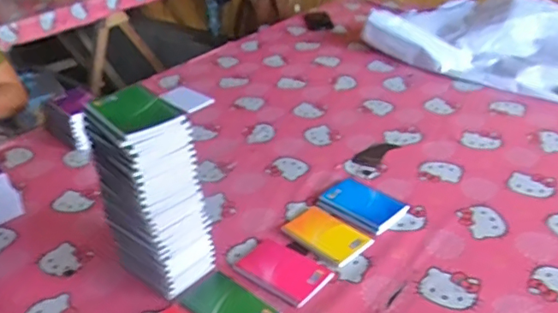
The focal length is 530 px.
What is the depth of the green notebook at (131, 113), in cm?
69.5
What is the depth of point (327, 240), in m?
0.861
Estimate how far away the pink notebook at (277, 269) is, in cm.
80.9
